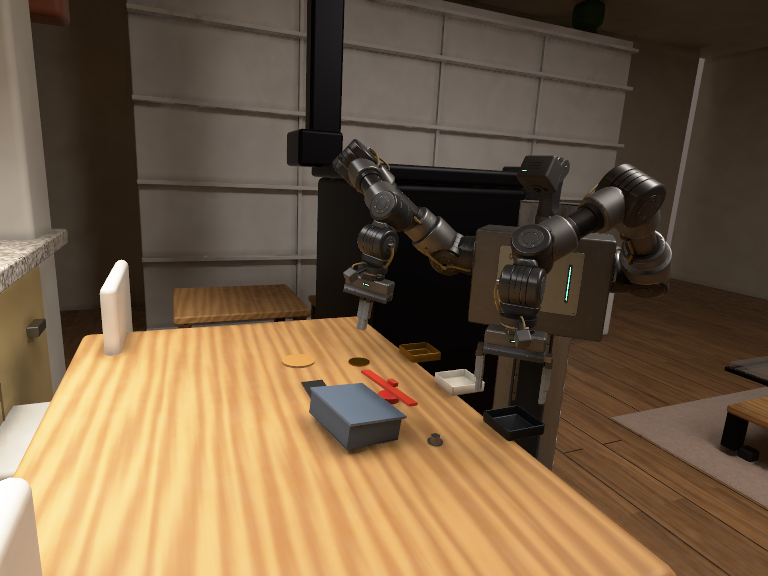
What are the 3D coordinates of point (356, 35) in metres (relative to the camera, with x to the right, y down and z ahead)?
(-0.213, -1.960, 3.782)

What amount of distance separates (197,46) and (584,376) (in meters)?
3.518

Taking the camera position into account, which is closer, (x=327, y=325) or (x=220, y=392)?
(x=220, y=392)

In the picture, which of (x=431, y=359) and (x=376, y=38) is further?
(x=376, y=38)

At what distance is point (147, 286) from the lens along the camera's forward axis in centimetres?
360.1

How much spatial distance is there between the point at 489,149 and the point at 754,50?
4451 mm

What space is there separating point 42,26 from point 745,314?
281.29 inches

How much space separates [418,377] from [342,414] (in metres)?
0.399

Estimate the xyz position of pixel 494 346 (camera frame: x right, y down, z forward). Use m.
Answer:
(0.208, 0.110, 0.916)

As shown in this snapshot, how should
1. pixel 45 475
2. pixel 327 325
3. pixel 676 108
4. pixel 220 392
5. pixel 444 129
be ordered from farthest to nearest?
pixel 676 108, pixel 444 129, pixel 327 325, pixel 220 392, pixel 45 475

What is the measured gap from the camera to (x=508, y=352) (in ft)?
2.980

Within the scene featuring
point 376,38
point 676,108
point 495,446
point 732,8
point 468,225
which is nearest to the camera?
point 495,446

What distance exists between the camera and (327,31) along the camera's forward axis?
2.414m

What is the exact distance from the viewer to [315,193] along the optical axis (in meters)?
3.935

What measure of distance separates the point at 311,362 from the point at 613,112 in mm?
4829

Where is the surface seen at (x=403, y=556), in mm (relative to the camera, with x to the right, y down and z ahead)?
(27, 373, 676)

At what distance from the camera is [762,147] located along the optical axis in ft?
20.141

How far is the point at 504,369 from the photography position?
1582 mm

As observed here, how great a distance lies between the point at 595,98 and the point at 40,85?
488.5 cm

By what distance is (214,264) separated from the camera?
3.752 metres

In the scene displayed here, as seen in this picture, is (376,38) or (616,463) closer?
(616,463)

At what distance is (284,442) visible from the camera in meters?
0.945

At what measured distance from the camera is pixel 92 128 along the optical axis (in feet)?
13.122
